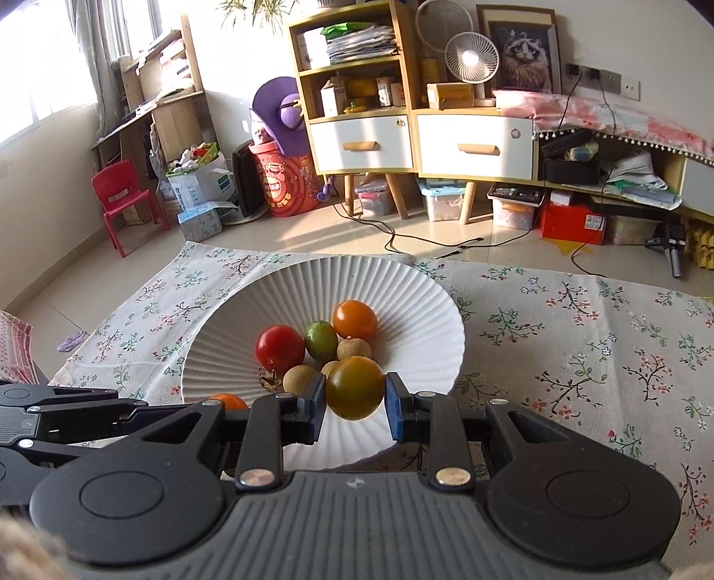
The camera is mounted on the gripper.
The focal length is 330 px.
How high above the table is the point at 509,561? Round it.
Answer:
14 centimetres
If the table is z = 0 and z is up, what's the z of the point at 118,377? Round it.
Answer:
0 centimetres
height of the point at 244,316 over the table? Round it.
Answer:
3 centimetres
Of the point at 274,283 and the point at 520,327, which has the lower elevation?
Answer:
the point at 520,327
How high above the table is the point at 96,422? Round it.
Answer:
10 centimetres
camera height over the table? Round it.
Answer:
19 centimetres
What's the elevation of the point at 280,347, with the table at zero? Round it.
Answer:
3 centimetres
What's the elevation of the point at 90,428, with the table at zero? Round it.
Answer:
10 centimetres
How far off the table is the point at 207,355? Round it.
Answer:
3 centimetres
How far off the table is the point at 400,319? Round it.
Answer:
2 centimetres
